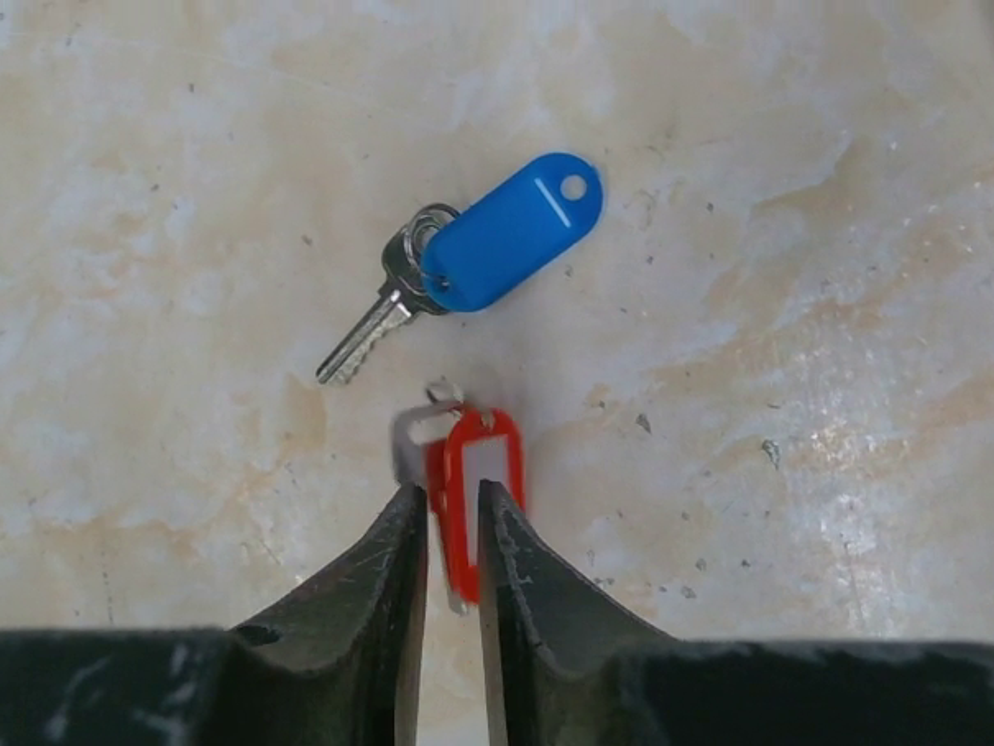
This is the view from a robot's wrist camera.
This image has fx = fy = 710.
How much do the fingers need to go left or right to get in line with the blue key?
right by 1.9 cm
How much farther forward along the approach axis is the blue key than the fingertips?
roughly 6.2 cm
